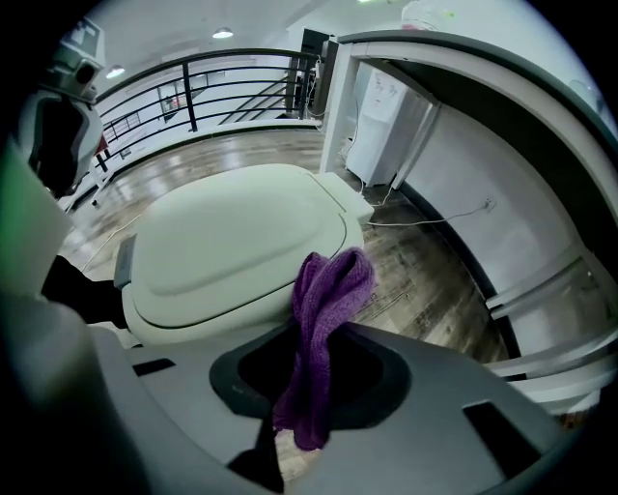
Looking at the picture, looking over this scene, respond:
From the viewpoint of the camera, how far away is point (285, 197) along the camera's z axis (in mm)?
160

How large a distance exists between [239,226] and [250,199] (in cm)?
4.1

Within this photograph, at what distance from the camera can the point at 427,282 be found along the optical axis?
611 mm

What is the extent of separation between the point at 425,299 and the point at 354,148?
1076 millimetres

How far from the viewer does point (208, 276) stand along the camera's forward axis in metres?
0.098

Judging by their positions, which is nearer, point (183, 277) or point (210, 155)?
point (183, 277)

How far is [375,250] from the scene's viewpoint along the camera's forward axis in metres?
0.670

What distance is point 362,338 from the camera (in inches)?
2.73

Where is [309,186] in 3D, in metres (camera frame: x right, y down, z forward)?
(-0.003, -0.084, 0.183)

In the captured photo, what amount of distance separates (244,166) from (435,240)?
1.441 meters

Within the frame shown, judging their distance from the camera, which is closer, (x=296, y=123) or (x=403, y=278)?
(x=403, y=278)

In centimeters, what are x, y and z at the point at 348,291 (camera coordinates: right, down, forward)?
(2.3, 2.7, 9.0)

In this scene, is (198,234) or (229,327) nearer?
(229,327)

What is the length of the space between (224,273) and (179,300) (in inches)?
1.66

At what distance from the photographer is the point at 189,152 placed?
1076 millimetres

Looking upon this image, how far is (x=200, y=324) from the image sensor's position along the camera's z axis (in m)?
0.081

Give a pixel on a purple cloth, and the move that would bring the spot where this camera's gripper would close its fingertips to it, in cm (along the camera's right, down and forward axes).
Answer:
(328, 289), offset (1.8, -2.8, -1.6)

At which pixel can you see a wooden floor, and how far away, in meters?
[435, 281], 0.621 meters

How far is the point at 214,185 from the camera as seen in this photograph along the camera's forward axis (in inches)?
6.33
